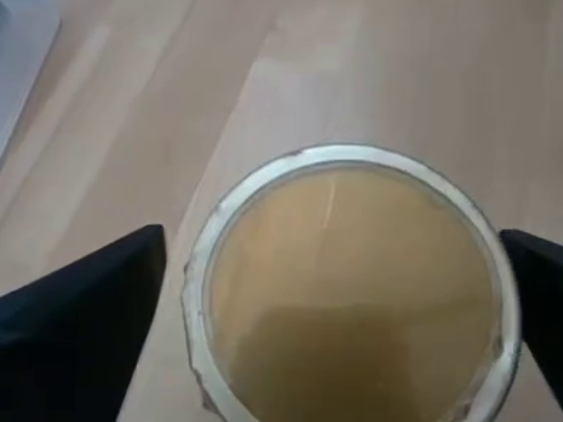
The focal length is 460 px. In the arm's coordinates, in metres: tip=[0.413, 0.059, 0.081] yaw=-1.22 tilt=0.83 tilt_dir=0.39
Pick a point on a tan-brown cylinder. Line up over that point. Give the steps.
Tan-brown cylinder: at (345, 287)
Spot straight below the gripper: (320, 250)
Gap right in the image: about 0.003 m
Gap up in the image: about -0.014 m
Image right, in the arm's axes = (cos(yaw), sin(yaw)) = (cos(-1.22), sin(-1.22)) = (0.344, -0.939)
Image up, in the arm's axes = (-sin(yaw), cos(yaw)) = (0.939, 0.344)
Move = gap right * image right + gap up * image up = 0.003 * (0.344, -0.939) + (-0.014) * (0.939, 0.344) = (-0.012, -0.008) m
Target = tip + move = (0.413, 0.059) + (-0.012, -0.008) = (0.401, 0.051) m
Distance to move = sqrt((-0.012)^2 + (-0.008)^2) = 0.014 m
Lined up to begin with (within 0.02 m)? 0.014 < 0.02, so yes
